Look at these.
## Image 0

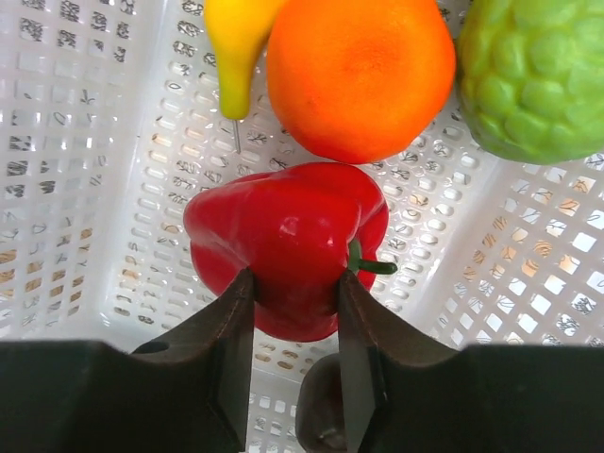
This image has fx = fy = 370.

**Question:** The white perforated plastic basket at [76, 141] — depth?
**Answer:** 16.9cm or so.

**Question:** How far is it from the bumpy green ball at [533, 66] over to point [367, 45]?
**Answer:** Around 5.4cm.

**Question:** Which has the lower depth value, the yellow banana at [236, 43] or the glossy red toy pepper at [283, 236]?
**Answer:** I'd say the glossy red toy pepper.

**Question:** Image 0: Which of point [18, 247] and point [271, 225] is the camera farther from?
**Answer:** Point [18, 247] is the farther one.

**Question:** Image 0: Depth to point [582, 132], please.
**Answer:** Maybe 12.6cm.

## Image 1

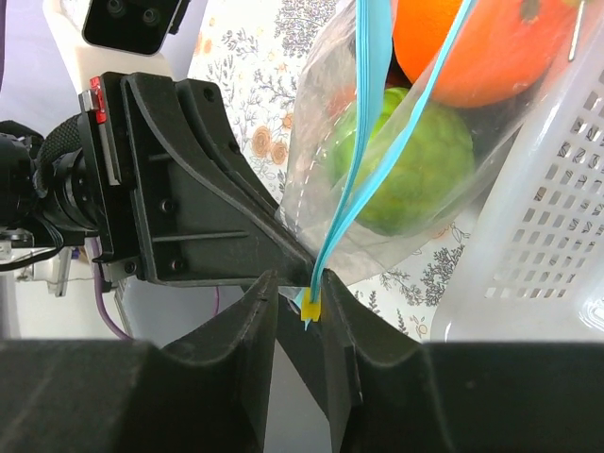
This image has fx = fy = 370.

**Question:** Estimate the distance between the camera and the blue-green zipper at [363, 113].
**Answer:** Its depth is about 11.4cm.

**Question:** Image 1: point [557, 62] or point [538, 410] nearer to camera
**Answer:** Point [538, 410] is in front.

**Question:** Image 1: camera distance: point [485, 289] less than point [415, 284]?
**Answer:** yep

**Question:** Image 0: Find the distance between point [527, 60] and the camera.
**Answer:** It's 11.9cm away.

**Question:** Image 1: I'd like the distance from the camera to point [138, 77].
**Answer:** Close to 16.4cm.

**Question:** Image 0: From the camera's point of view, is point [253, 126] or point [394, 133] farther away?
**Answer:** I think point [253, 126].

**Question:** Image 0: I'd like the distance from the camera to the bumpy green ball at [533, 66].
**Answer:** Somewhere near 11.9cm.

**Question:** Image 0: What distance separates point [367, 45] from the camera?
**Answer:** Somewhere near 12.8cm.

